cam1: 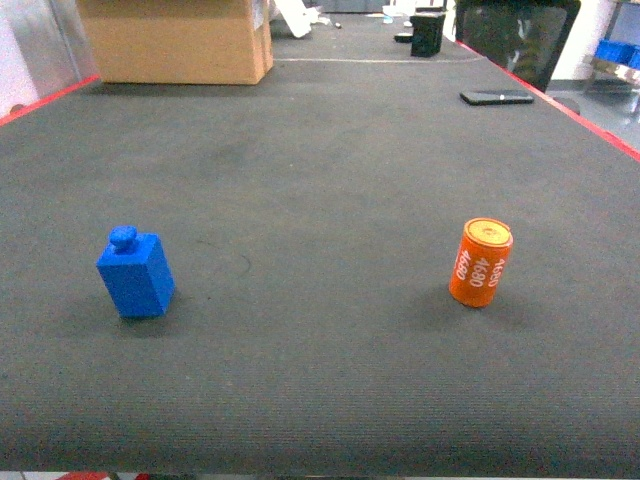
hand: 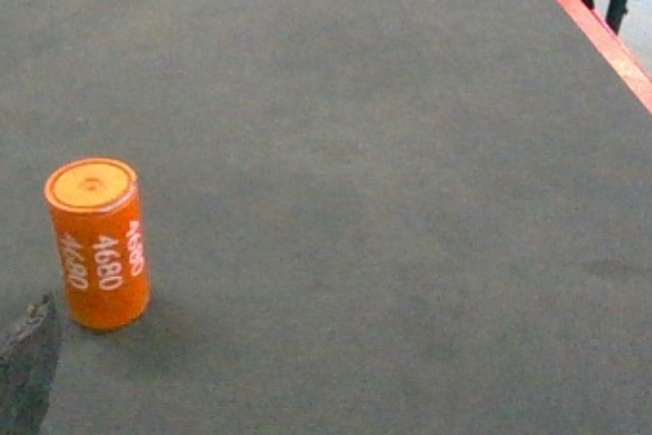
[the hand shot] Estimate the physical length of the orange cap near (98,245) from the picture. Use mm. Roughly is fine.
90
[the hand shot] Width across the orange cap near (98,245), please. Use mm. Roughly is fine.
42
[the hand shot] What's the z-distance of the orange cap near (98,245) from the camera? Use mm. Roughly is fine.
371
